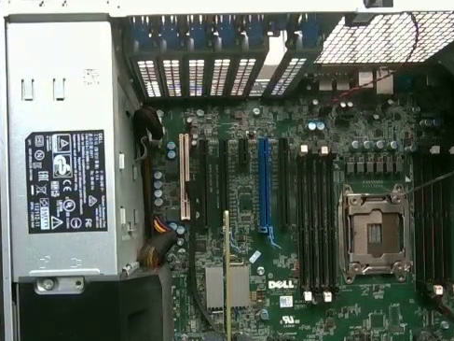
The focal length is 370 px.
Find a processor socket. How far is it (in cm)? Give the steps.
Location: (374, 232)
Opposite edges: (374, 195), (375, 274)
Size in pixels = √((375 - 374)² + (274 - 195)²) = 79 px
Real size ≈ 8.2 cm
Depth = focal length · real size / size in pixels = 370 · 8.2 / 79 = 38.4 cm
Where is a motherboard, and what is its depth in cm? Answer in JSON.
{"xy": [279, 310], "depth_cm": 38.2}
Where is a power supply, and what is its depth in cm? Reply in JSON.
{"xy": [65, 151], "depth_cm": 23.2}
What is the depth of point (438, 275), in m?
0.38
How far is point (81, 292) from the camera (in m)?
0.23
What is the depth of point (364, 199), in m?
0.38
